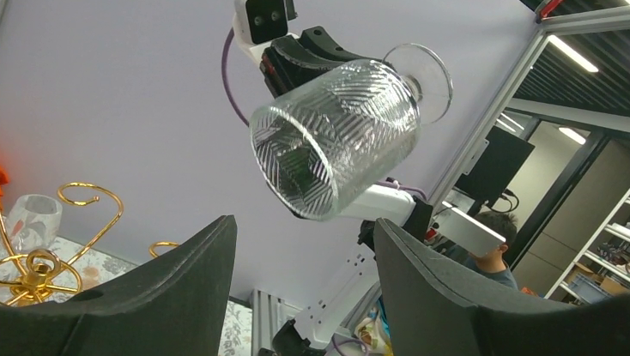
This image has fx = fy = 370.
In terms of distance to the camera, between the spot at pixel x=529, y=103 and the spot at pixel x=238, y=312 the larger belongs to the spot at pixel x=529, y=103.
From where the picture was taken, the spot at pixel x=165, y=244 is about 0.876 m away.
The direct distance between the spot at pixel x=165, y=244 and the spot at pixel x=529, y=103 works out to 5.623 m.
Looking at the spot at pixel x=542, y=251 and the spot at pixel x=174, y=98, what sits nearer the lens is the spot at pixel x=174, y=98.
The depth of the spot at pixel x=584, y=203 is 4.263 m.
